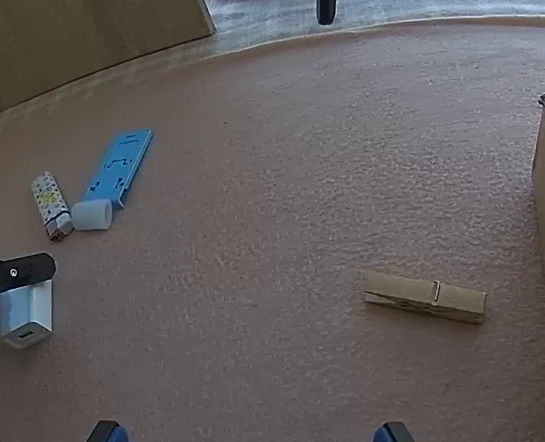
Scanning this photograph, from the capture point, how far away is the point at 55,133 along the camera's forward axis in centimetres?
43.0

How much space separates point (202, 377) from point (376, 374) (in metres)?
0.090

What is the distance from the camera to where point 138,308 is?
269 millimetres

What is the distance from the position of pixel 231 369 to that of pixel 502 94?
25.0 centimetres

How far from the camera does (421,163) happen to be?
27.1 centimetres

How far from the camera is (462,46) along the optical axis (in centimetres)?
32.6

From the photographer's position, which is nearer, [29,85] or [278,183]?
[278,183]

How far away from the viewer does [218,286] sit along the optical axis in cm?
26.2

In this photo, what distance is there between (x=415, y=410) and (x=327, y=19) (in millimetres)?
334

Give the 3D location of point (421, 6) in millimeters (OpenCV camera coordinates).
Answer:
(134, -199, 379)

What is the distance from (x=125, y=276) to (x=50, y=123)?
25.3 cm

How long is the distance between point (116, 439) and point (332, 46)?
0.343 meters

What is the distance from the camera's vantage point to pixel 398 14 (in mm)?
379

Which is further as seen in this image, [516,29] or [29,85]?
[29,85]

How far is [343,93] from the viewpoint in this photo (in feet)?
1.072

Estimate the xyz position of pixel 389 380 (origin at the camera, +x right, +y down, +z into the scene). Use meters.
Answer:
(0.055, 0.072, 0.203)

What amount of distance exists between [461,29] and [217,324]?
0.978 feet

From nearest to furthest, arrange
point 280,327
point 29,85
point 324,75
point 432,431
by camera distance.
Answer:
point 432,431 → point 280,327 → point 324,75 → point 29,85

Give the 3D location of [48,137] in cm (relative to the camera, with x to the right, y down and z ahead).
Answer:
(-22.0, -9.1, 42.9)

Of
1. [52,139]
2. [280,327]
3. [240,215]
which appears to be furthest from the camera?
[52,139]

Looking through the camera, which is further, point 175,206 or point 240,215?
point 175,206

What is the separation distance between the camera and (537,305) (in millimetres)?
202

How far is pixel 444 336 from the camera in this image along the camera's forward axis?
0.681 ft
